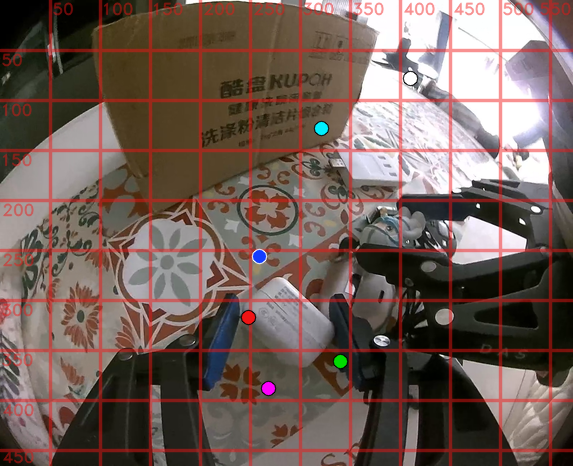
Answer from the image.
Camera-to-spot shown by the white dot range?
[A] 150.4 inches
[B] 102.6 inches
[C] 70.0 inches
[B] 102.6 inches

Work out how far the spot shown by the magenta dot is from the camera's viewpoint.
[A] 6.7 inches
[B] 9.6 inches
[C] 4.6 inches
[C] 4.6 inches

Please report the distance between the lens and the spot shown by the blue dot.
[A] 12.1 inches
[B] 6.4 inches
[B] 6.4 inches

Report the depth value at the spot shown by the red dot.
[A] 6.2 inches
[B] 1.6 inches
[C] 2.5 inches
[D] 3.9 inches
[D] 3.9 inches

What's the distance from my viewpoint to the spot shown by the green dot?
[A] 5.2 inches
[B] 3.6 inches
[A] 5.2 inches

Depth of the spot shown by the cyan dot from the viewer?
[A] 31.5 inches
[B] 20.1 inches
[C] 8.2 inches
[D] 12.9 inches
[C] 8.2 inches

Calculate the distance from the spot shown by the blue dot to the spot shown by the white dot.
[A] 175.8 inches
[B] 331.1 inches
[A] 175.8 inches

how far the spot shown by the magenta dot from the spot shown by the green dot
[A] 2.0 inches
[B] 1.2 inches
[A] 2.0 inches

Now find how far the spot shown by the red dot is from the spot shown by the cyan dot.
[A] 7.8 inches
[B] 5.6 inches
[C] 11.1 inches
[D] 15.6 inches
[A] 7.8 inches

